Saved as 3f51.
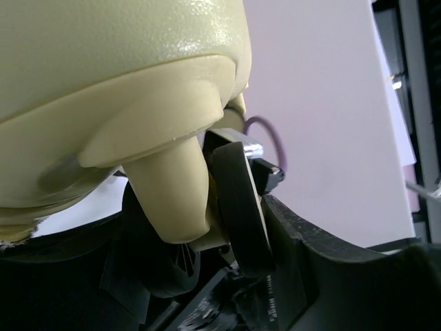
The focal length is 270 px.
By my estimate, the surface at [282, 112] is 72.6 centimeters from the camera.
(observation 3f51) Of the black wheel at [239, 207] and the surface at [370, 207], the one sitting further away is the surface at [370, 207].
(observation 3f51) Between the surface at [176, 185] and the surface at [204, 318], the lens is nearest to the surface at [176, 185].
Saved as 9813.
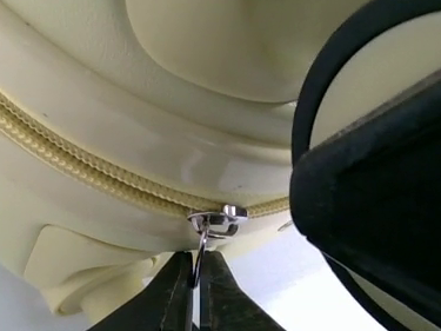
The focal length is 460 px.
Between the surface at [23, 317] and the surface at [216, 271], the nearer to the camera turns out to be the surface at [216, 271].
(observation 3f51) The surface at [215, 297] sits 19.3 centimeters from the camera.
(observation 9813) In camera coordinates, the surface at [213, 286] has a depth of 10.3 centimeters.
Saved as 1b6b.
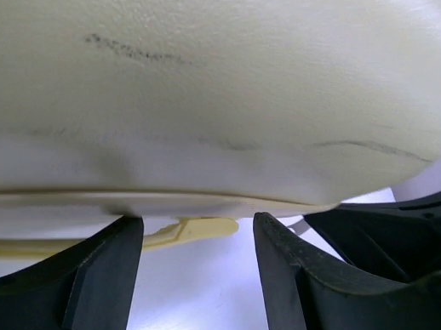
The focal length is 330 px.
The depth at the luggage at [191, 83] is 8.0 centimeters.
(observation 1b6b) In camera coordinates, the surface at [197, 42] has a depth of 7.1 centimeters.
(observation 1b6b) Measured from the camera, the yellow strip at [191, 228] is 19.7 centimeters away.
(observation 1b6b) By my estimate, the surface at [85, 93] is 7.3 centimeters from the camera.
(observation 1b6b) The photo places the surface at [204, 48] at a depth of 7.2 centimeters.
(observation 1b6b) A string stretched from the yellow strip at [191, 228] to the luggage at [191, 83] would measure 13.1 centimeters.
